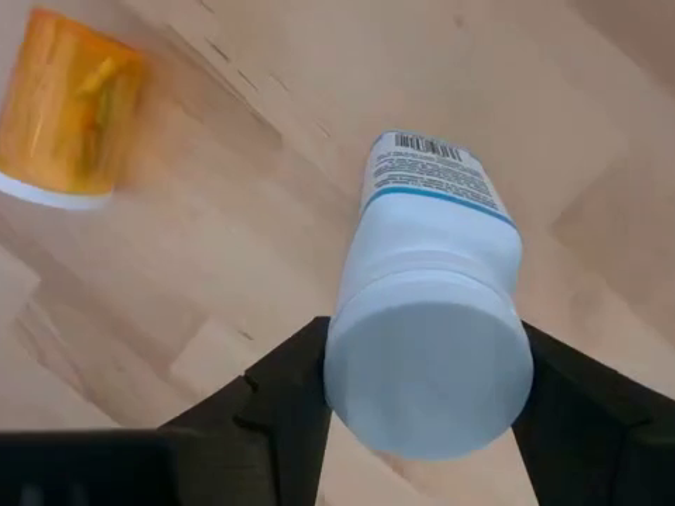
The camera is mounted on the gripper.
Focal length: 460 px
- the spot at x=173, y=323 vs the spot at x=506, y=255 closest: The spot at x=506, y=255
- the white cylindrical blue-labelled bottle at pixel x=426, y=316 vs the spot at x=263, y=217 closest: The white cylindrical blue-labelled bottle at pixel x=426, y=316
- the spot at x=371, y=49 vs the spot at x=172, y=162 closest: The spot at x=371, y=49
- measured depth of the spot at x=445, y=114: 18.3 cm
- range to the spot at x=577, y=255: 18.5 cm
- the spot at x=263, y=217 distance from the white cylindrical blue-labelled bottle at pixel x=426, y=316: 14.7 cm
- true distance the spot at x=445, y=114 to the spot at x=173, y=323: 16.5 cm
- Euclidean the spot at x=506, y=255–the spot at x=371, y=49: 12.4 cm
